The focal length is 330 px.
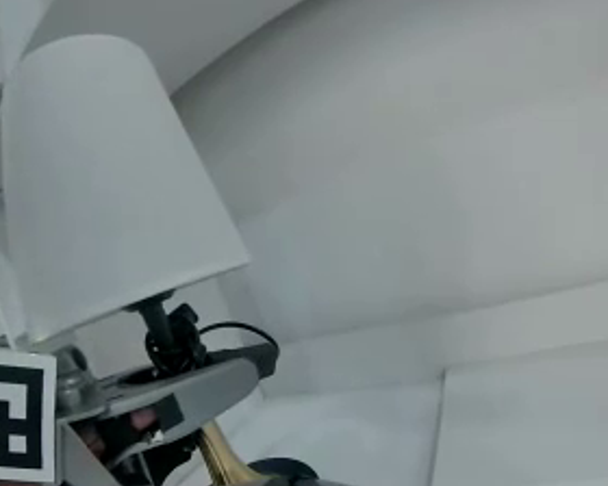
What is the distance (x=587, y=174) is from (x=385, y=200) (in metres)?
0.23

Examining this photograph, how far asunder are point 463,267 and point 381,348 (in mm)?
143

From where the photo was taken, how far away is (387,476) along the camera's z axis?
9.16 inches

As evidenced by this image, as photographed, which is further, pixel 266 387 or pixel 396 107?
pixel 266 387

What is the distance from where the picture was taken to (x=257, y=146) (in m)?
0.45

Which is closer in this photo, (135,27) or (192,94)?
(135,27)

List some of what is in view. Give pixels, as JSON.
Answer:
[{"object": "shade", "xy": [98, 194]}]

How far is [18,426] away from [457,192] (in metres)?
0.41

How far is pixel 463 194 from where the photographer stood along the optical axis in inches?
13.80

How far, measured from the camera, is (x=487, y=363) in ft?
1.10

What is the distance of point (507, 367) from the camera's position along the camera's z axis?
1.027 ft

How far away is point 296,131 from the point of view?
0.42 meters

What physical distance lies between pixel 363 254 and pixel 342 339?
0.12m

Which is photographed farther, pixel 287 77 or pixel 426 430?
pixel 287 77

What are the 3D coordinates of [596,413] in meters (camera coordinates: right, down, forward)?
(0.243, 0.127, 0.193)

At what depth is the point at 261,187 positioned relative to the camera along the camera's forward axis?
0.46 m

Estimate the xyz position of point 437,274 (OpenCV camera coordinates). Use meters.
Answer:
(0.158, 0.034, 0.374)

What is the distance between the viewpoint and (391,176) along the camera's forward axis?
15.05 inches
